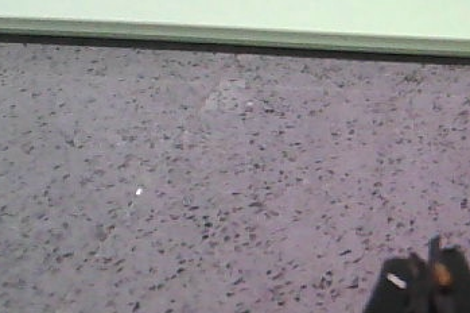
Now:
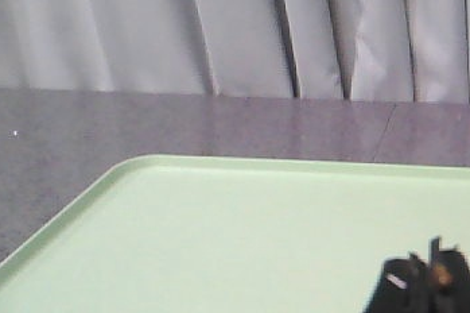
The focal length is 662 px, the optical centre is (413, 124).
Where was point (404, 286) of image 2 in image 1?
on the gripper
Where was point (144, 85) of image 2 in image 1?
out of view
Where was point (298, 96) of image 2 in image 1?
out of view
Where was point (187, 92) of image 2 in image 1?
out of view
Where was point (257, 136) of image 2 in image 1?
out of view
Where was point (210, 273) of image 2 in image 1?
out of view
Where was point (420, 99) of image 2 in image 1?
out of view
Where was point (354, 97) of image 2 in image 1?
out of view
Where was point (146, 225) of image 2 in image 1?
out of view
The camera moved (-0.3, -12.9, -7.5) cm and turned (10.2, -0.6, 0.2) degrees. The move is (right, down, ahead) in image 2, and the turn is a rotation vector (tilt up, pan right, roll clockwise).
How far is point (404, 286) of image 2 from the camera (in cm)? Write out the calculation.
In image 1: it moves with the camera, so can't triangulate
Estimated depth ≈ 10.0 cm
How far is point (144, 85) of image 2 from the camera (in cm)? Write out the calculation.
In image 1: out of view, so can't triangulate
Estimated depth ≈ 86.5 cm
